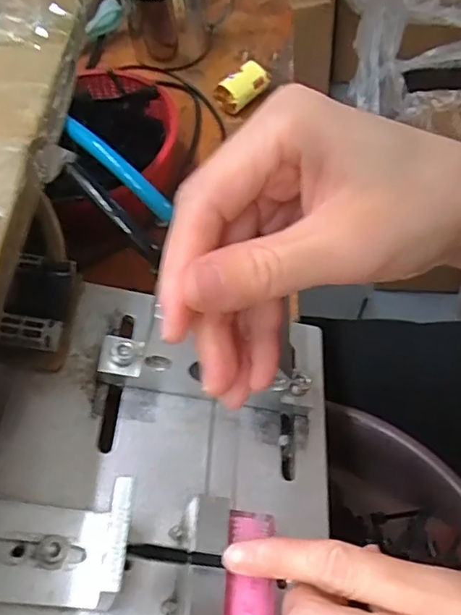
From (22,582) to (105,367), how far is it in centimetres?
9.7

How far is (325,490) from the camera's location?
0.876ft

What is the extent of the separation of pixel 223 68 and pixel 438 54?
2.260 feet

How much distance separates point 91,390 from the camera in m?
0.27

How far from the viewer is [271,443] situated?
0.28 meters

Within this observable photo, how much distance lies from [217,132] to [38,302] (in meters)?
0.24

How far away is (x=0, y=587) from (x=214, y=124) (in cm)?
35.7

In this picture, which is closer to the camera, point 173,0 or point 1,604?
point 1,604

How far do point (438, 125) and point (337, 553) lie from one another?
0.81 metres

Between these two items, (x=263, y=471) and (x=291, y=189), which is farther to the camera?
(x=263, y=471)

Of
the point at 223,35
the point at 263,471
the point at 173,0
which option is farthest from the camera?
the point at 223,35

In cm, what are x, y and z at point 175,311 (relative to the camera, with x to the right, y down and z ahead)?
(-1.6, 0.1, 15.7)

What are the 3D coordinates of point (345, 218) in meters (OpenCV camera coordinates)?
(0.033, -0.026, 0.164)

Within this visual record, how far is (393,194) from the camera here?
0.17m

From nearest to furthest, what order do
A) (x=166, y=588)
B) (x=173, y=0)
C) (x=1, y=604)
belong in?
(x=1, y=604) → (x=166, y=588) → (x=173, y=0)

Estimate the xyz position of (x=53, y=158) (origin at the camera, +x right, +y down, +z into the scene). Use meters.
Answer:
(-0.074, -0.062, 0.230)

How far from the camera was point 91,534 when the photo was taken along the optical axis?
0.23 m

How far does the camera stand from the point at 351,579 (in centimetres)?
19.1

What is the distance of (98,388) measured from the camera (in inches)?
10.59

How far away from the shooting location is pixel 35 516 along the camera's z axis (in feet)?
0.74

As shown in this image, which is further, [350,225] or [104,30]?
[104,30]

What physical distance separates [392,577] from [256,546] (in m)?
0.05

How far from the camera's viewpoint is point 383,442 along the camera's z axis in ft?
1.59
